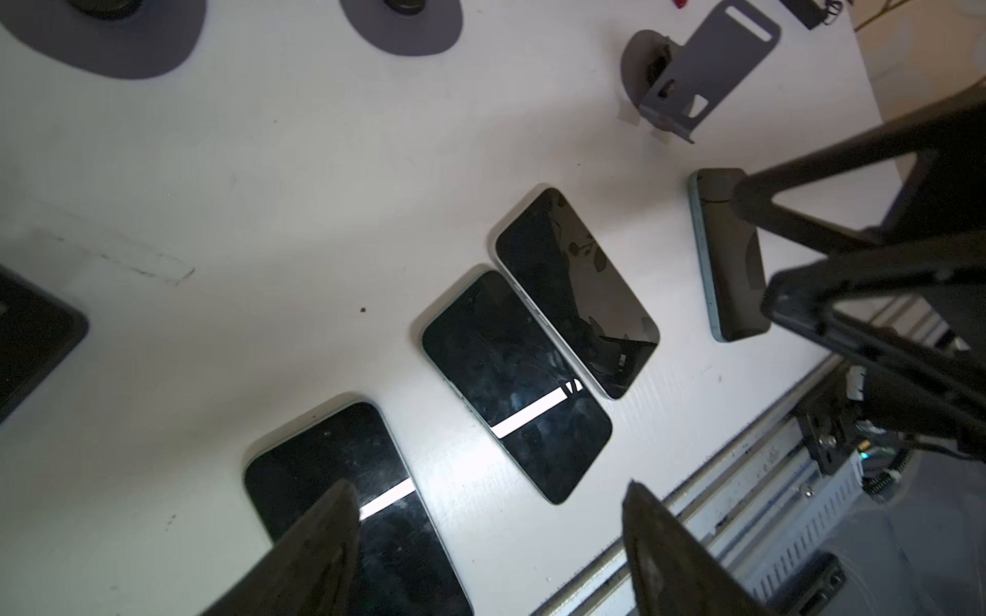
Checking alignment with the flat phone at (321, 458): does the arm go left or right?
left
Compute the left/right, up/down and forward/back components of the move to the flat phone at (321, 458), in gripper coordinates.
3.5 inches to the left, 2.4 inches down and 2.7 inches forward
